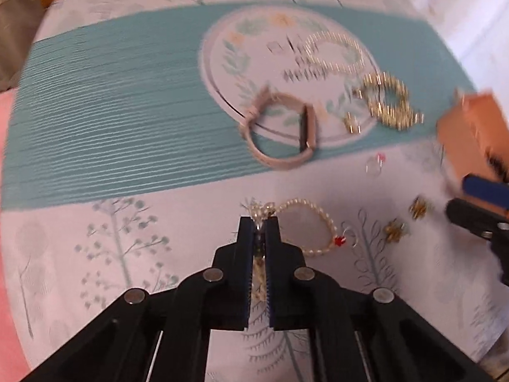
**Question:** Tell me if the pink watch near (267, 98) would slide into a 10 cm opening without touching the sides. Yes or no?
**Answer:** yes

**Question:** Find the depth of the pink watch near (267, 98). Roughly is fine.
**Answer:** About 9 in.

